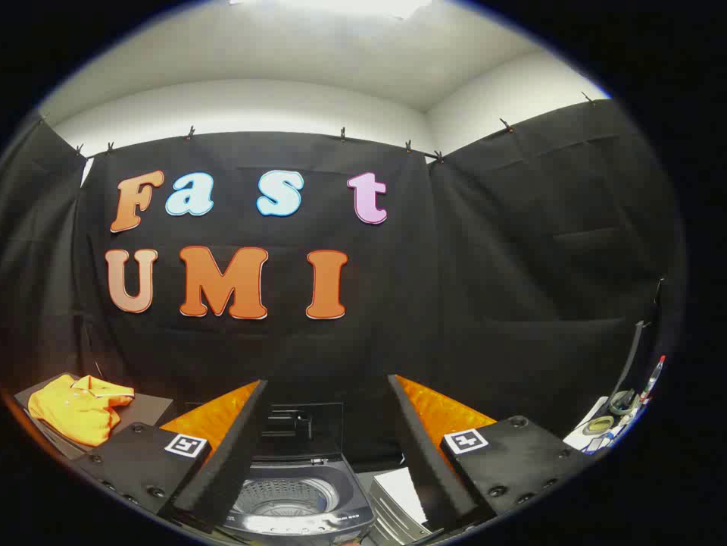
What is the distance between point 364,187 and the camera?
114.1 centimetres

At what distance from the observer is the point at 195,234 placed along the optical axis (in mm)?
848

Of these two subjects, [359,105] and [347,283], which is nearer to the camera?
[347,283]

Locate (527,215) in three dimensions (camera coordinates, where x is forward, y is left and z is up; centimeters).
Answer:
(86.8, -74.1, 28.6)

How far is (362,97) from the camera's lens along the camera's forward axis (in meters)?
1.486

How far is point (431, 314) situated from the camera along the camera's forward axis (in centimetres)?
118.0

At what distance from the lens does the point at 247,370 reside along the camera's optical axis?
90.3cm

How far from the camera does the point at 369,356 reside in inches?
42.29

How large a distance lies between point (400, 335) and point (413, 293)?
241 millimetres

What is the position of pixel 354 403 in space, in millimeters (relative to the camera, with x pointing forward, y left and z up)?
(1044, 20, -739)

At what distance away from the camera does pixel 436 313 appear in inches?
46.84

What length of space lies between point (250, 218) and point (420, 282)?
0.859 m

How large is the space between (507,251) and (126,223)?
5.851 ft

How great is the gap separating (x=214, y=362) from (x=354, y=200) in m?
1.071

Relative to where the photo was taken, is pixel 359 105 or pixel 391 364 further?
pixel 359 105

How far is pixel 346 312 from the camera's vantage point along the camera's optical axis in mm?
1055

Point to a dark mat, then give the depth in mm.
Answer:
(152, 406), 327 mm
